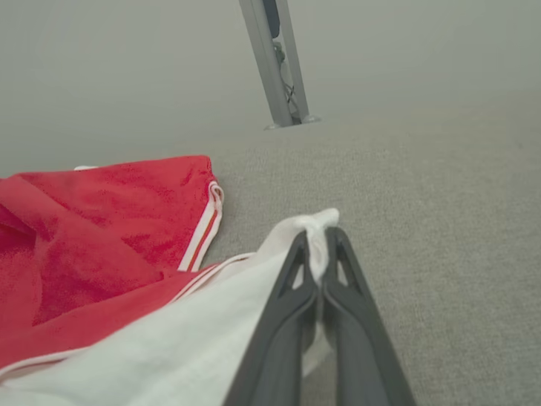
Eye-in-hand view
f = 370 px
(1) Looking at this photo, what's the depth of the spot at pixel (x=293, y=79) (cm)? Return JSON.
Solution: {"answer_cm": 65.7}
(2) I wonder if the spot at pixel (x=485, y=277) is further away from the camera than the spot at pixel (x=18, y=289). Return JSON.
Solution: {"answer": false}
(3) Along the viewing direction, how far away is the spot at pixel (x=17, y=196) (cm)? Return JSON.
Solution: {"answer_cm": 23.6}
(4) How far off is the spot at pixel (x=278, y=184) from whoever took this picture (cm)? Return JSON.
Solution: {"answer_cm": 29.9}
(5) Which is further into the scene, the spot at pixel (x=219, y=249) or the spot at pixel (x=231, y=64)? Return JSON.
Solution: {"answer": "spot at pixel (x=231, y=64)"}
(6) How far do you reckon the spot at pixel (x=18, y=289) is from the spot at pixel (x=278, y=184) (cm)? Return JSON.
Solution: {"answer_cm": 18.3}
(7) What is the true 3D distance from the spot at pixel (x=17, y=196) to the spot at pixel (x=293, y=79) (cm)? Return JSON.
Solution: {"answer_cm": 51.0}
